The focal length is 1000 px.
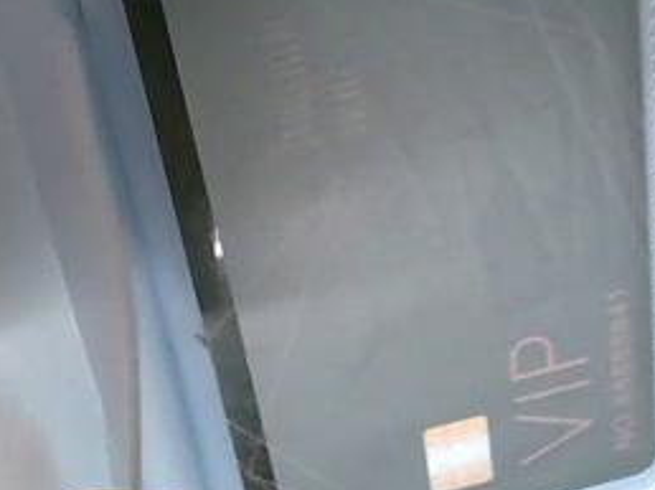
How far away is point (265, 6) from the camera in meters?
0.105

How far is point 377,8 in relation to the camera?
0.108 metres

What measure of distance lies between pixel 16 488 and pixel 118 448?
0.015m

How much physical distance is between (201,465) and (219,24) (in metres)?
0.056

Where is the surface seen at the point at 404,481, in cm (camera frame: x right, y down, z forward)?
(0.9, 3.0, 13.5)

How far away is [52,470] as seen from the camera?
0.418 feet

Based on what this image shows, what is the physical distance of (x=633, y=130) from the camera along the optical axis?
122 millimetres

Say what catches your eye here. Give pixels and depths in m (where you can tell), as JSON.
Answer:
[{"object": "grey credit card", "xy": [422, 204], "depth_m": 0.119}, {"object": "thin clear sleeve", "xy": [82, 128]}]

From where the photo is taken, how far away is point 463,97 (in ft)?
0.377

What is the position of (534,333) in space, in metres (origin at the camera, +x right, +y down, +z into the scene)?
(0.024, 0.011, 0.129)

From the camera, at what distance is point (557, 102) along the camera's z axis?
0.118m

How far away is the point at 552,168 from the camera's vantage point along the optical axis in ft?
0.395

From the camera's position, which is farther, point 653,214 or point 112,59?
point 653,214

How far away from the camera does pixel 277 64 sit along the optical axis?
0.355 ft

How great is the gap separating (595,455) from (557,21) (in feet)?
0.191
